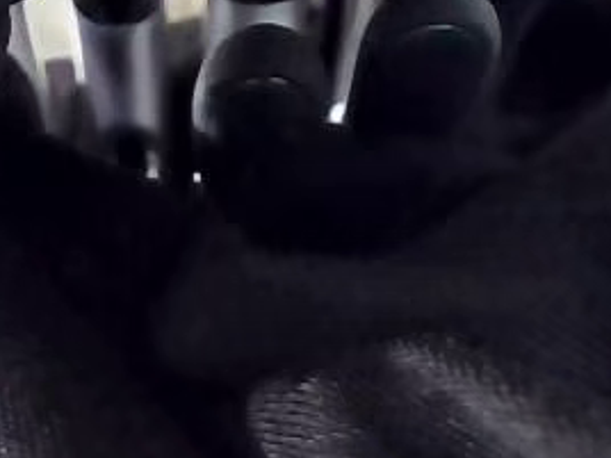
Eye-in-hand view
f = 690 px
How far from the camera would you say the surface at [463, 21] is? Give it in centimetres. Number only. 8.9
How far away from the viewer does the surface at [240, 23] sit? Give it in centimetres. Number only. 9.6
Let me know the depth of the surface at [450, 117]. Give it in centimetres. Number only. 9.8
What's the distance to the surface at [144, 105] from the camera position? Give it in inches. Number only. 3.9
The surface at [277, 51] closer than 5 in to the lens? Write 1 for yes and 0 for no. 1
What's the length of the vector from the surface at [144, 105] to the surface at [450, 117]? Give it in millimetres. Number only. 44
